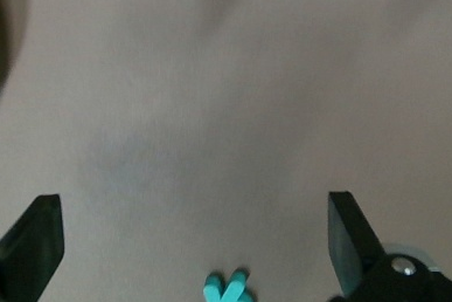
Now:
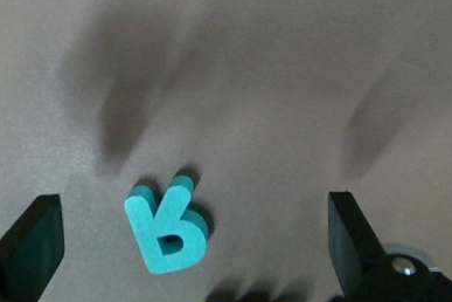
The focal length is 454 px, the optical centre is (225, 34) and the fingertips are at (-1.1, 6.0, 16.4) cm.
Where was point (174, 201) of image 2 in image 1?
[234, 290]
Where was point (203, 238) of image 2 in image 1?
out of view
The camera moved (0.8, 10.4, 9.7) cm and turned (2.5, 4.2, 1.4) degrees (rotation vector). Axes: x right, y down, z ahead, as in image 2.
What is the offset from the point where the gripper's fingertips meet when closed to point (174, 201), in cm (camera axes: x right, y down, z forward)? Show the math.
Match in image 1: (234, 290)
Lens distortion: small
With the camera's turn undone = (234, 290) rotated by (-2.5, -4.2, -1.4) degrees = (207, 317)
Disparity in y = 317 − 201 = 116 px
Pixels from centre = 317 − 34 = 283 px
Depth = (focal length × move down − pixels from centre × move ahead) ÷ disparity = (454 × 10.4 − 283 × 9.7) ÷ 116 = (4721.6 − 2745.1) ÷ 116 = 1976.5 ÷ 116 = 17.0 cm
Right of the camera = (x − centre x) × depth ÷ focal length = (174 − 225) × 17.0 ÷ 454 = -1.9 cm
Down from the camera = (y − centre y) × depth ÷ focal length = (201 − 34) × 17.0 ÷ 454 = 6.3 cm
Offset = (right, down, depth) − fingertips = (-1.9, 6.3, 17.0) − (-1.1, 6.0, 16.4) = (-0.8, 0.3, 0.6) cm
Between the fingers? maybe
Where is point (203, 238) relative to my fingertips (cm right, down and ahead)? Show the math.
Match in image 1: out of view, so can't triangulate
Depth ≈ 16.7 cm
Right of the camera = (x − centre x) × depth ÷ focal length = (203 − 225) × 16.7 ÷ 454 = -0.8 cm
Down from the camera = (y − centre y) × depth ÷ focal length = (238 − 34) × 16.7 ÷ 454 = 7.5 cm
Offset = (right, down, depth) − fingertips = (-0.8, 7.5, 16.7) − (-1.1, 6.0, 16.4) = (0.3, 1.5, 0.3) cm
Between the fingers? maybe
